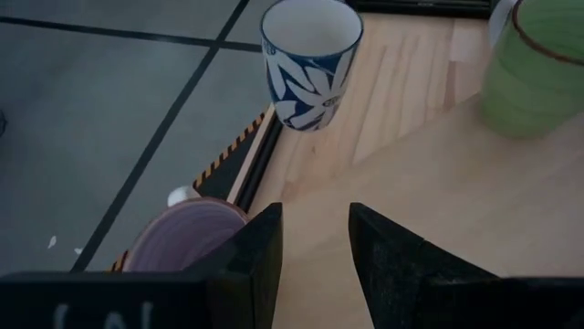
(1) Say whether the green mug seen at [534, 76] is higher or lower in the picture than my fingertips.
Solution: Higher.
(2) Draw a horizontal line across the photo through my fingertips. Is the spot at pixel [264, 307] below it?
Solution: Yes.
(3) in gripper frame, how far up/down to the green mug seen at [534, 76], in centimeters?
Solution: Up by 4.5 cm.
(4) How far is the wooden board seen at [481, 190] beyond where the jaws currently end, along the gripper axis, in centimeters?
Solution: About 14.1 cm.
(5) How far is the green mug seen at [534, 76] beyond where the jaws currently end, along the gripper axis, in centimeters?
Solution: About 12.5 cm.
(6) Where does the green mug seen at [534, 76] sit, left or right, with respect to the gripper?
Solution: Right.
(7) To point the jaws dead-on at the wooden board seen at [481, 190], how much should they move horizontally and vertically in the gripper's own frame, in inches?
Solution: Right by 6.1 in, down by 2.1 in.
